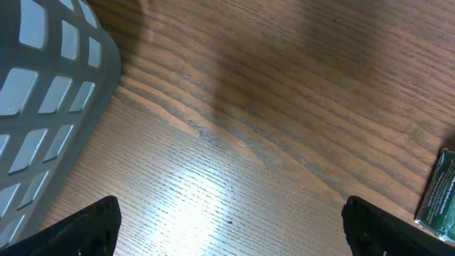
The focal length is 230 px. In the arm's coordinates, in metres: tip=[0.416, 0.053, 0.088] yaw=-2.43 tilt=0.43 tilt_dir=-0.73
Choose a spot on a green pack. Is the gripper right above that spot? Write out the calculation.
Green pack: pixel (435, 219)
Where the gripper would land: (235, 165)
Offset right in the image ≈ 0.151 m
Offset up in the image ≈ -0.034 m
Image right, in the arm's axes = (cos(yaw), sin(yaw)) = (cos(-2.43), sin(-2.43)) = (-0.757, -0.653)
Image up, in the arm's axes = (-sin(yaw), cos(yaw)) = (0.653, -0.757)
Move = offset right × image right + offset up × image up = 0.151 × (-0.757, -0.653) + (-0.034) × (0.653, -0.757) = (-0.137, -0.073) m
Goal = tip + move = (0.416, 0.053) + (-0.137, -0.073) = (0.279, -0.020) m
Distance to move = √((-0.137)² + (-0.073)²) = 0.155 m
Lined up (within 0.02 m)? 0.155 ≥ 0.02, so no
